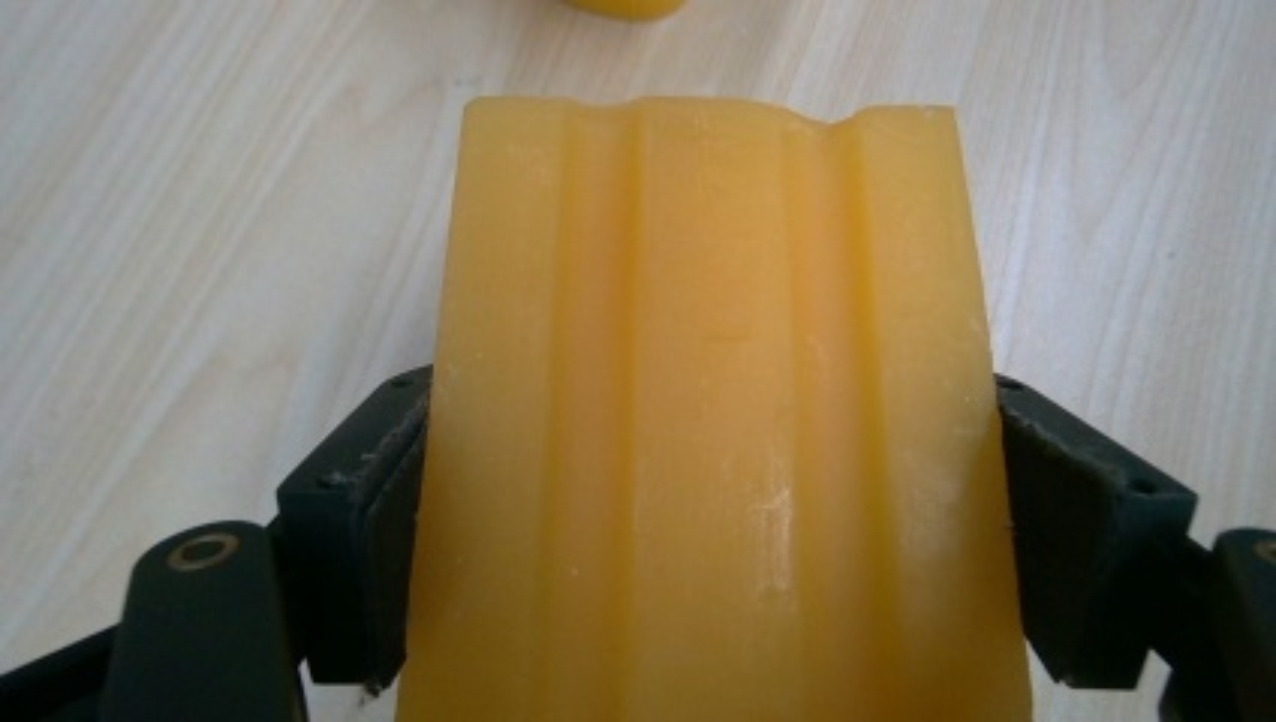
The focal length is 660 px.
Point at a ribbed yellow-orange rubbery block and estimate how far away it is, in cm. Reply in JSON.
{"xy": [714, 533], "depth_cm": 7.3}
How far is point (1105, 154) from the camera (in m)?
0.162
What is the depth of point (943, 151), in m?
0.085
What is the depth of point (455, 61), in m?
0.175
